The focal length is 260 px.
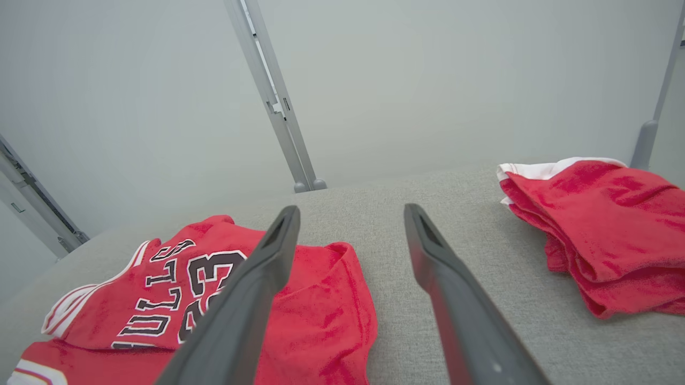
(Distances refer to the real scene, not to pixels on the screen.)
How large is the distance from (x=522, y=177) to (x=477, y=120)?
0.500 metres

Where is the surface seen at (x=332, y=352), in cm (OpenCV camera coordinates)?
(-0.7, 12.2, 19.9)

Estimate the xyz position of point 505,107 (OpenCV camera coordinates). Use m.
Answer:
(0.434, -0.223, 0.690)

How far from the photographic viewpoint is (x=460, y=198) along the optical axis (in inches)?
14.51

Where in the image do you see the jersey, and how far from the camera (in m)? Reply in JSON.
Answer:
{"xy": [321, 310], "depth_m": 0.230}

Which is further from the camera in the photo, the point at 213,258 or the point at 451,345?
the point at 213,258

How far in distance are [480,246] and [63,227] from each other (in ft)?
4.874

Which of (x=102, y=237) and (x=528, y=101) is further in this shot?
(x=528, y=101)

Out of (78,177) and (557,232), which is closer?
(557,232)

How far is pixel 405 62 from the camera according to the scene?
2.177 feet

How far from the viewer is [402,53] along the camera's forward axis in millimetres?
654

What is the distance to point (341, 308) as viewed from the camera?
0.768 feet

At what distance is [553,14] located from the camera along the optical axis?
1.893 feet

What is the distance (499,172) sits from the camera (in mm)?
311

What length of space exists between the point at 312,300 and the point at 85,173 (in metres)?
1.167

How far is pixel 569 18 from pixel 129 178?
138.3cm

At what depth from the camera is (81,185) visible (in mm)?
966

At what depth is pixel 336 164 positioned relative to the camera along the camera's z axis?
82.8 cm
